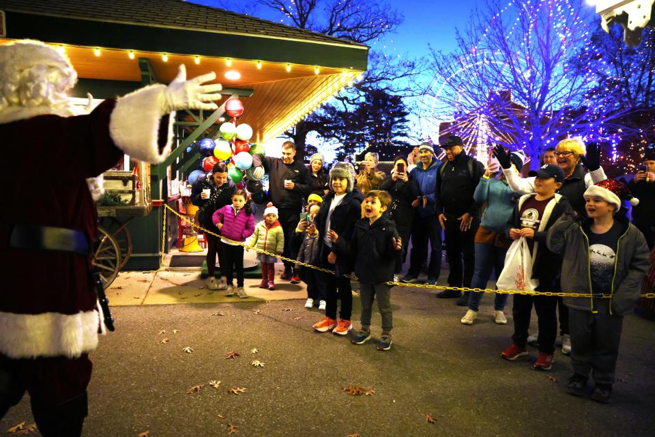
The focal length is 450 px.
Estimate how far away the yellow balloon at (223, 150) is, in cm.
716.8
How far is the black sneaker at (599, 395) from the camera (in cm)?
347.9
